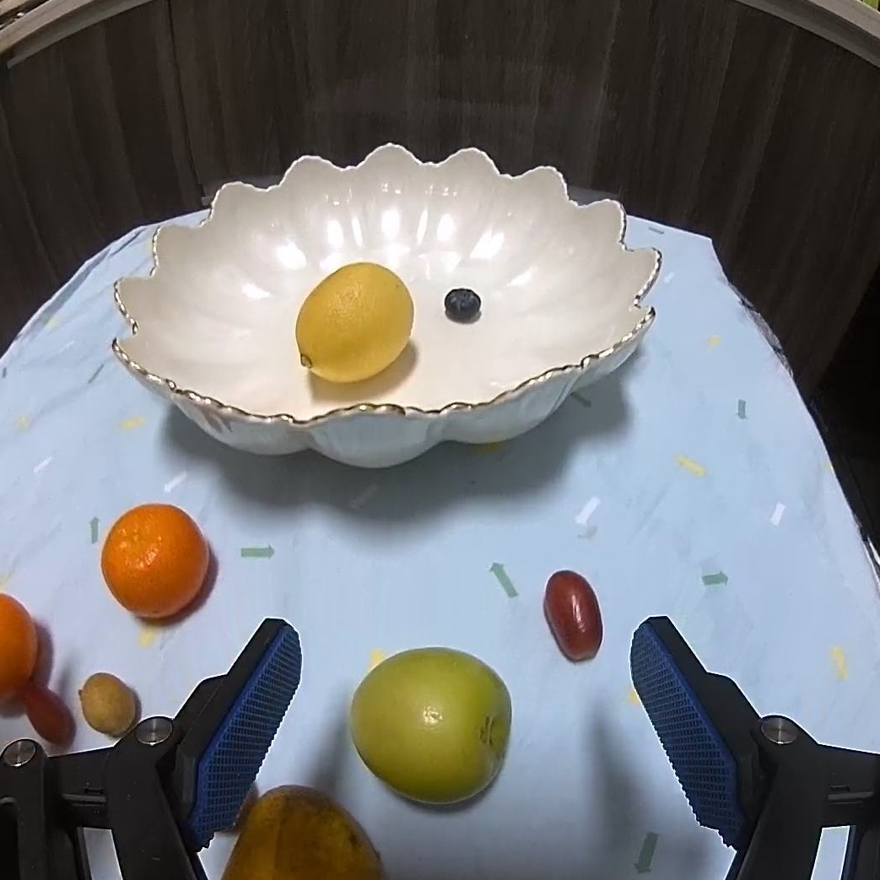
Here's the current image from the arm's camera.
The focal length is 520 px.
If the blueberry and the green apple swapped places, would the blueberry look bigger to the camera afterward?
Yes
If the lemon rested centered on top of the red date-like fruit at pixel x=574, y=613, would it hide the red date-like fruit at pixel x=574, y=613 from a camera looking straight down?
Yes
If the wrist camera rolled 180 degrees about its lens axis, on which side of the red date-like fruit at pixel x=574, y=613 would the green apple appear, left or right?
Right
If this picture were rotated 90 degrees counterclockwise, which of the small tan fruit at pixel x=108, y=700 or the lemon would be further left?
The lemon
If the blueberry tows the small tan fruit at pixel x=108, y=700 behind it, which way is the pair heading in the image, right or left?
Right
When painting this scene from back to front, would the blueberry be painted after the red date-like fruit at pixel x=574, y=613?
No
